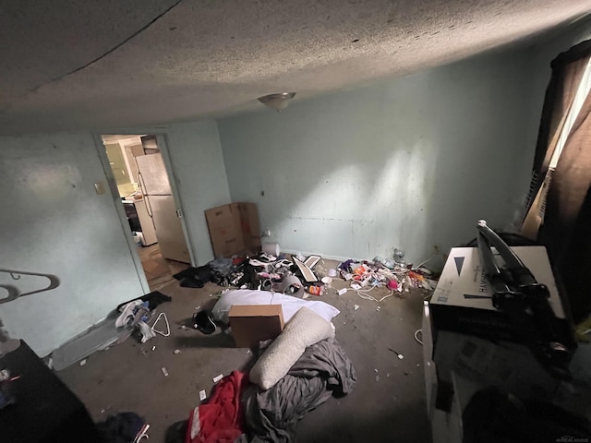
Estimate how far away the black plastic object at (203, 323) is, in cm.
244.7
